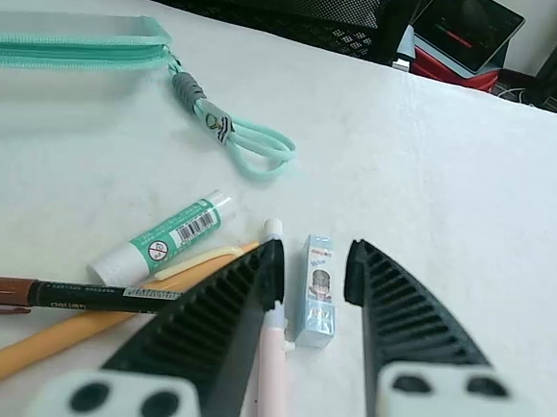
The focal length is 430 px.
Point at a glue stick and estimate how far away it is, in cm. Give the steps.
Pixel: (131, 262)
Edge pixels: (100, 280), (230, 206)
Apparent size = sqrt((230 - 100)^2 + (280 - 206)^2) = 150 px
Actual size: about 7.4 cm
Depth = focal length * actual size / apparent size = 430 * 7.4 / 150 = 21.2 cm
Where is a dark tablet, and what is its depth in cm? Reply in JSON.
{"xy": [463, 23], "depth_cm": 123.1}
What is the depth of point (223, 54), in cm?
39.1
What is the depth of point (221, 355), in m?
0.09
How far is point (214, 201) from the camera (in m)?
0.24
